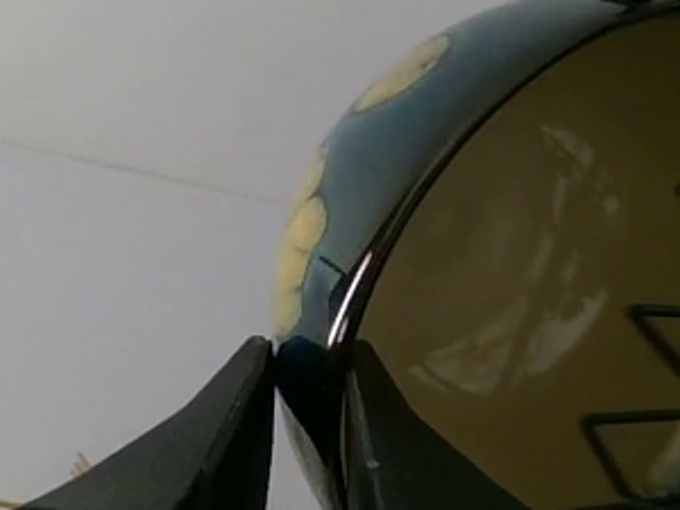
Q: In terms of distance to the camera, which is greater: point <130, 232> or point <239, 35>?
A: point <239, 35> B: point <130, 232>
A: B: point <130, 232>
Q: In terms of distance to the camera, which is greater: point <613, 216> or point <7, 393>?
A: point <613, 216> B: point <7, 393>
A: B: point <7, 393>
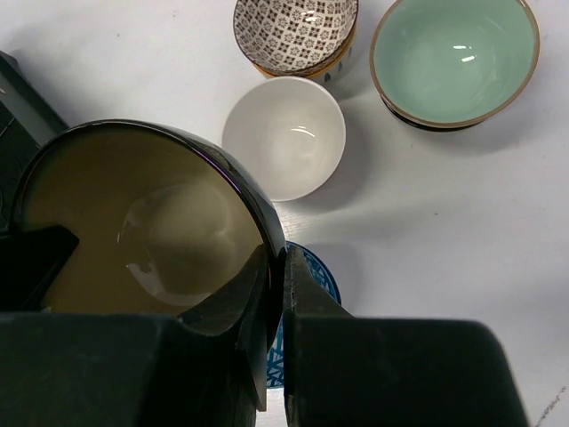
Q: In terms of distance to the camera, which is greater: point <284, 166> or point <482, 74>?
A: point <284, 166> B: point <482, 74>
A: A: point <284, 166>
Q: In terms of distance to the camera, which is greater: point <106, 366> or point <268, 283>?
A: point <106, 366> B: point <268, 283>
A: B: point <268, 283>
